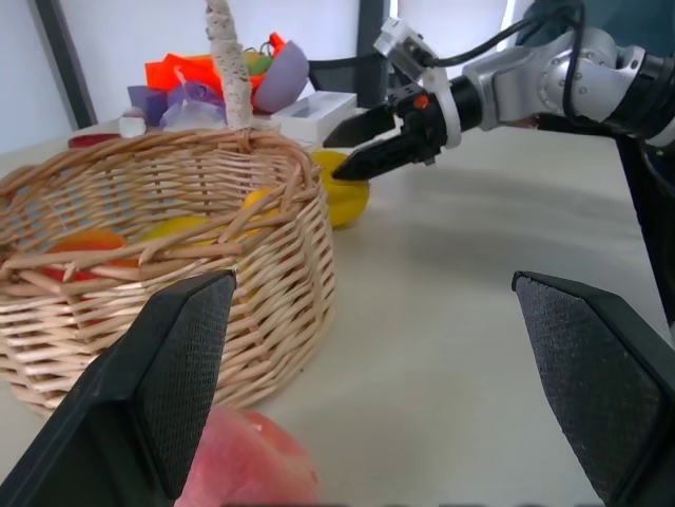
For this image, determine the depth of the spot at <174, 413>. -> 2.7 inches
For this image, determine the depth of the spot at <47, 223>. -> 10.6 inches
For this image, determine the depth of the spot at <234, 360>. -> 7.9 inches
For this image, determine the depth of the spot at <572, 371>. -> 3.1 inches
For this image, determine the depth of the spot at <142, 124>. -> 23.5 inches
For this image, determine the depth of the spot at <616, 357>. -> 2.6 inches
